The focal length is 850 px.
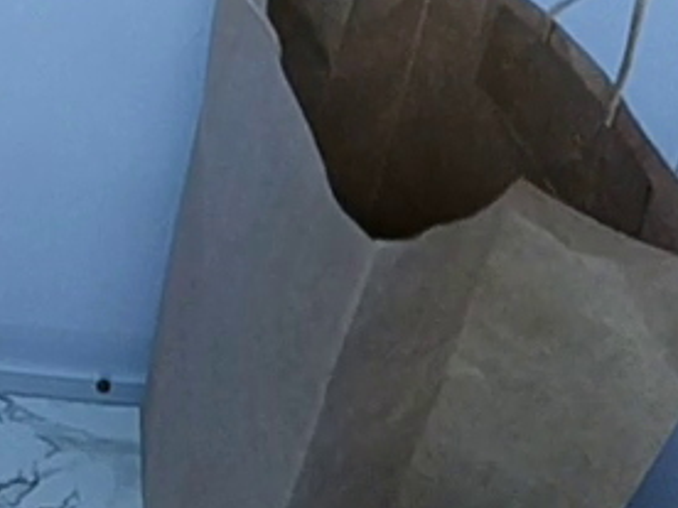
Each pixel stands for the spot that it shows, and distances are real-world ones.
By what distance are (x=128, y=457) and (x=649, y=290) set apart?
0.376 m

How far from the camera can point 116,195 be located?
0.470 meters

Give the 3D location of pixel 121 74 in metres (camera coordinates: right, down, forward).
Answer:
(-0.114, -0.094, 0.430)

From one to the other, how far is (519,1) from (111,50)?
212 millimetres

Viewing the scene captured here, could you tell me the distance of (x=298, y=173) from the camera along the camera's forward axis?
19.0 cm

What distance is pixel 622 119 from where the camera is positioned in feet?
0.805

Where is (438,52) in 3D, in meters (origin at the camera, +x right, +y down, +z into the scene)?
(0.043, -0.089, 0.365)

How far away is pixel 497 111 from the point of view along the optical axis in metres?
0.341

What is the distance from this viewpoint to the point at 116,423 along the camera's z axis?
0.503m

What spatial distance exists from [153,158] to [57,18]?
9.5 centimetres

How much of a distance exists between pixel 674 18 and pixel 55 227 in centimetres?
37.5

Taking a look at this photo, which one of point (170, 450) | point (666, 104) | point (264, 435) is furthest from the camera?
point (666, 104)

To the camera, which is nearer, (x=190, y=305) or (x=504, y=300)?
(x=504, y=300)

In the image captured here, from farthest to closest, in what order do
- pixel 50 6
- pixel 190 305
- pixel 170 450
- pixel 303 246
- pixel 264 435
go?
pixel 50 6 > pixel 170 450 > pixel 190 305 > pixel 264 435 > pixel 303 246

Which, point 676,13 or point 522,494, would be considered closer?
point 522,494

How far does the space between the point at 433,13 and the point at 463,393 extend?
0.199m

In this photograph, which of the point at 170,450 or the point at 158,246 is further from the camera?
the point at 158,246

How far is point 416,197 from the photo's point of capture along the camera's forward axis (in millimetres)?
393

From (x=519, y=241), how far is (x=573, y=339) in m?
0.029

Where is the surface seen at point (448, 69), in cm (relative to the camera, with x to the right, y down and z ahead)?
(4.8, -8.1, 36.5)

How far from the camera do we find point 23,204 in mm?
467

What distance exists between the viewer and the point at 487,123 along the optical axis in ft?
1.147

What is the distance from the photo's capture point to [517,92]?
32.4 centimetres
